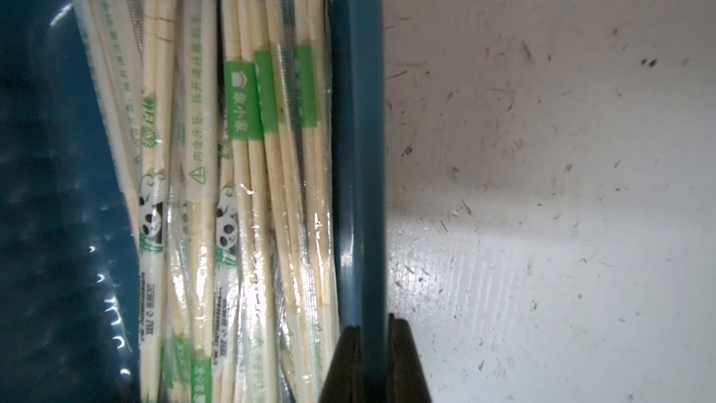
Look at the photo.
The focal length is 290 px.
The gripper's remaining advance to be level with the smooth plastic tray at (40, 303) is 32 mm.
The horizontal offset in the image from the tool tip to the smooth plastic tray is 151 mm left.
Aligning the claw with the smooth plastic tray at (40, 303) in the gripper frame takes 151 mm left and 20 mm down.
